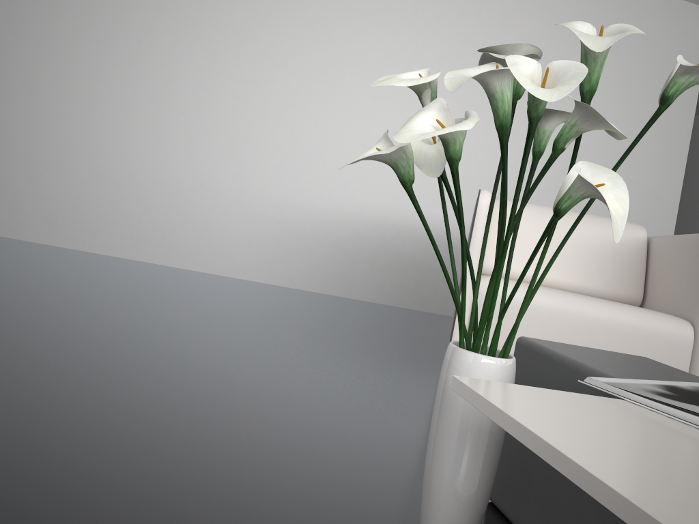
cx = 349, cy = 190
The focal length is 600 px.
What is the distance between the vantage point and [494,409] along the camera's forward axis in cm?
59

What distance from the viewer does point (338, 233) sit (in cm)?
374

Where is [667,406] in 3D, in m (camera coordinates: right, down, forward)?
(0.37, 0.25, 0.71)

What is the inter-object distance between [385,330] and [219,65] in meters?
1.86

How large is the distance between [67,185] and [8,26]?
939 millimetres

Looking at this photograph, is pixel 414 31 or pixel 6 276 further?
pixel 414 31

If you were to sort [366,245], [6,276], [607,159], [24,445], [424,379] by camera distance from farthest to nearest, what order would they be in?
[607,159]
[366,245]
[6,276]
[424,379]
[24,445]

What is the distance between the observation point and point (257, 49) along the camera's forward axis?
365cm

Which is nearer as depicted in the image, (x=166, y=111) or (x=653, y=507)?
(x=653, y=507)

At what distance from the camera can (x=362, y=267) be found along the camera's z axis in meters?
3.78

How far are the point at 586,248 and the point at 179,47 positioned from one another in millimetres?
2504

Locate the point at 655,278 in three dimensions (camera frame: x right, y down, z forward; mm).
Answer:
(1155, 333, 2267)

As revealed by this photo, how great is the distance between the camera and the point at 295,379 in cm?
169

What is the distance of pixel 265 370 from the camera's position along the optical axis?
1.72m

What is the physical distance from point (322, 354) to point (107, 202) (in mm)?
1963

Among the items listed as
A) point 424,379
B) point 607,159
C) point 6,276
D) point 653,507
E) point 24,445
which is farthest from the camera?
point 607,159

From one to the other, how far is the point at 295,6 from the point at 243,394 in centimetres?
277

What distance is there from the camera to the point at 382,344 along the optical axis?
8.12 ft

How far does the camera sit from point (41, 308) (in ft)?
6.27

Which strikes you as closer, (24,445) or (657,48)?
(24,445)

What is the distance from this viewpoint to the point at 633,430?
1.98ft

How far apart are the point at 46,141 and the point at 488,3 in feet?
9.38

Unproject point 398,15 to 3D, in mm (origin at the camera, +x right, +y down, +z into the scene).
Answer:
(316, -1116, 3841)
